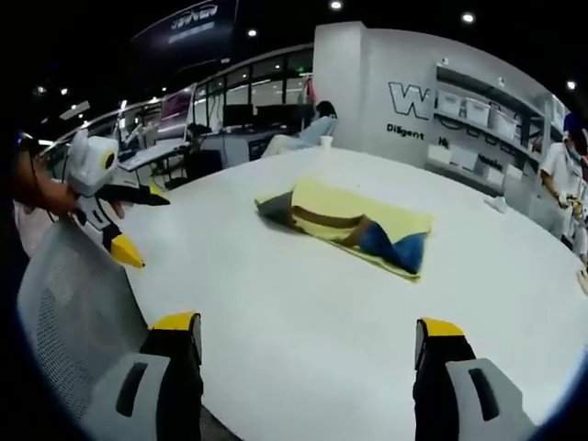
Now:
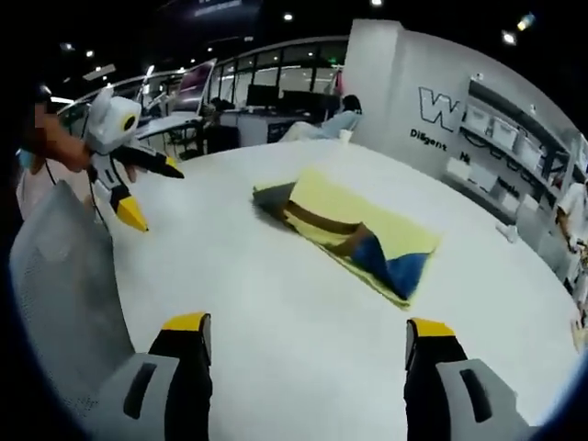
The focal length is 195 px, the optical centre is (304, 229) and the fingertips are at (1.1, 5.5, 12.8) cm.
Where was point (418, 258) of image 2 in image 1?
[419, 237]
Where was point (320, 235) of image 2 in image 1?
[328, 232]
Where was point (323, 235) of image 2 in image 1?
[331, 232]
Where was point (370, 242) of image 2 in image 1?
[374, 230]
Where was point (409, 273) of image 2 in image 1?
[414, 250]
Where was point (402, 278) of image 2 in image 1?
[409, 256]
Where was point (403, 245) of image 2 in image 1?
[404, 228]
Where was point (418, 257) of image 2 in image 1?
[418, 237]
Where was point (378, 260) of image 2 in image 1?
[384, 244]
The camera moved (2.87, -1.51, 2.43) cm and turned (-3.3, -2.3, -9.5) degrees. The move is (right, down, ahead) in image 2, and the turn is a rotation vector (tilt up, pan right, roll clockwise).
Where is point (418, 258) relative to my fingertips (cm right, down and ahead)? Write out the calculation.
In image 1: (419, 237)
Lens distortion: noticeable, but triangulation still works here
With the camera's turn undone = (419, 237) rotated by (3.3, 2.3, 9.5) degrees = (427, 246)
Disparity in y = 246 - 258 = -12 px
Pixels from centre = 246 - 229 = 17 px
Depth = (focal length * move down - pixels from centre * move ahead) / disparity = (195 * (-1.51) - 17 * 2.43) / (-12) = (-294.45 - 41.31) / (-12) = -335.76 / (-12) = 28.0 cm
Right of the camera: about 18.8 cm
Down from the camera: about 4.8 cm
Offset = (right, down, depth) - fingertips = (18.8, 4.8, 28.0) - (1.1, 5.5, 12.8) = (17.7, -0.7, 15.2) cm
Between the fingers? no
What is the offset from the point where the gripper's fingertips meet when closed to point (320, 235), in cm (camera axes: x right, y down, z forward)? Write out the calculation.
In image 1: (328, 232)
Lens distortion: small
With the camera's turn undone = (328, 232) rotated by (3.3, 2.3, 9.5) degrees = (336, 225)
Disparity in x = 336 - 320 = 16 px
Pixels from centre = 336 - 304 = 32 px
Depth = (focal length * move right - pixels from centre * move ahead) / disparity = (195 * 2.87 - 32 * 2.43) / 16 = (559.65 - 77.76) / 16 = 481.89 / 16 = 30.1 cm
Right of the camera = (x - centre x) * depth / focal length = (320 - 304) * 30.1 / 195 = 2.5 cm
Down from the camera = (y - centre y) * depth / focal length = (235 - 229) * 30.1 / 195 = 0.9 cm
Offset = (right, down, depth) - fingertips = (2.5, 0.9, 30.1) - (1.1, 5.5, 12.8) = (1.4, -4.6, 17.3) cm
Between the fingers? no
